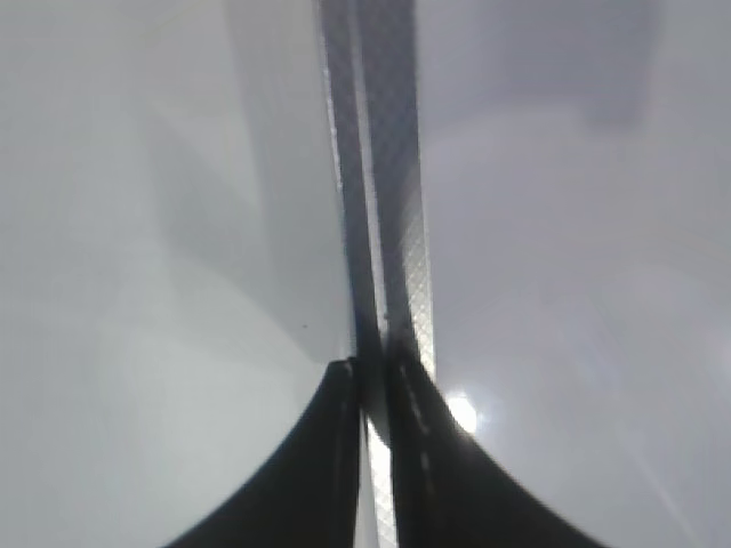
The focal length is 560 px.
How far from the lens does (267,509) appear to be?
6.8cm

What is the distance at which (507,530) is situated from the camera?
0.064 meters

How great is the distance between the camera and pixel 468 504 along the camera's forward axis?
69 mm

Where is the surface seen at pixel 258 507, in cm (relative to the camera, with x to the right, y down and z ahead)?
(-1.3, 3.1, 6.9)

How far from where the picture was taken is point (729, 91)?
0.327ft

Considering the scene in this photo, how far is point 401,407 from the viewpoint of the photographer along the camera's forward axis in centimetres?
9.7

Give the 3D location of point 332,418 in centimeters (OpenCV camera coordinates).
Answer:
(-0.5, 2.7, 9.2)

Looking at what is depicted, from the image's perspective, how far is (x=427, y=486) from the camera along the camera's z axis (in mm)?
73

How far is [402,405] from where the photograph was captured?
0.097 meters

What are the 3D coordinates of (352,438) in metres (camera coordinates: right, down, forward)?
(-0.002, 0.029, 0.089)

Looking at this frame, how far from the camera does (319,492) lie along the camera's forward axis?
0.072m

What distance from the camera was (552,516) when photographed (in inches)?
2.66
